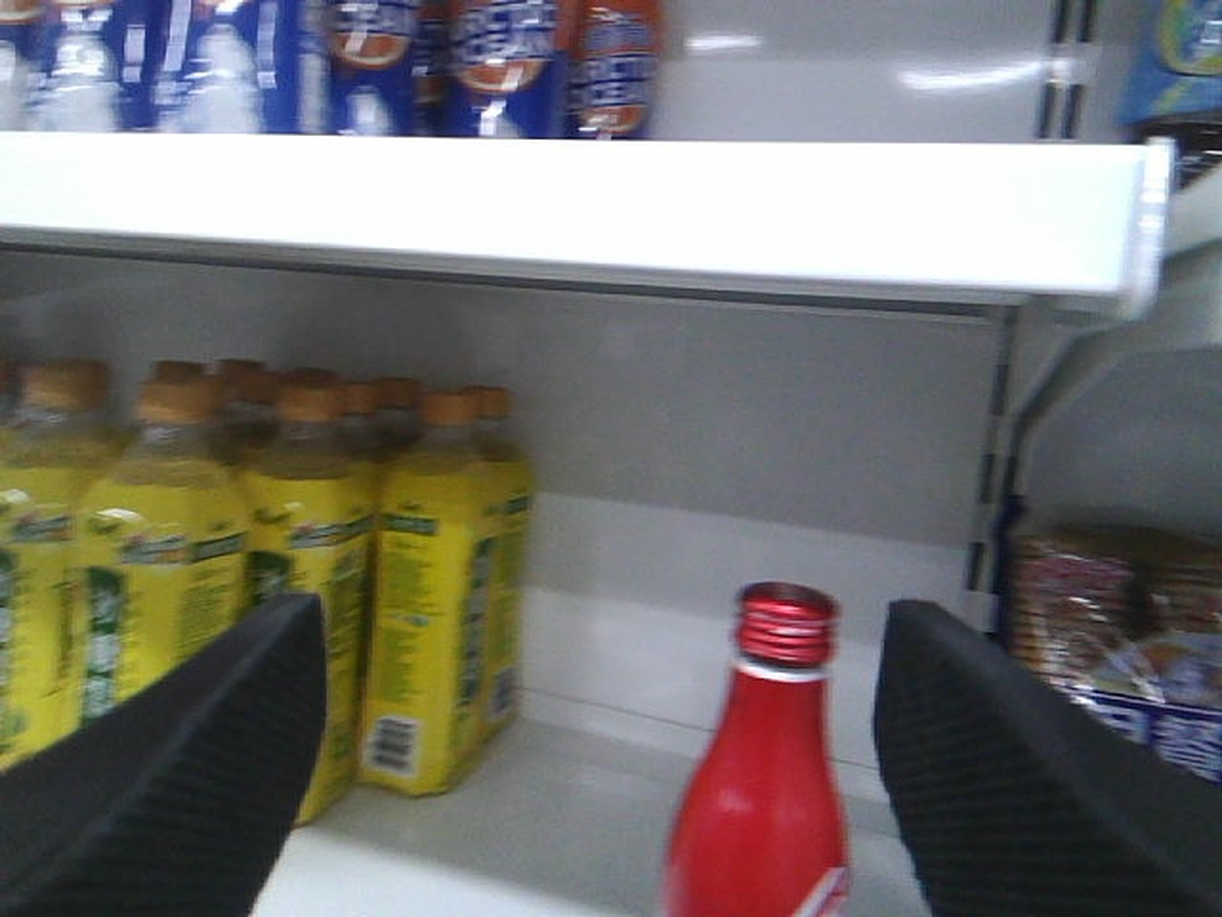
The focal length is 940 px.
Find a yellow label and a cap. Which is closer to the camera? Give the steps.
Yellow label: at (422, 734), depth: about 49.8 cm
Cap: at (787, 621), depth: about 26.2 cm
Compare the depths: 26.2 < 49.8
Closer to the camera: cap
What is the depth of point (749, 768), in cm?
26.9
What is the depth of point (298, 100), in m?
0.35
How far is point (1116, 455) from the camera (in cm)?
47.8
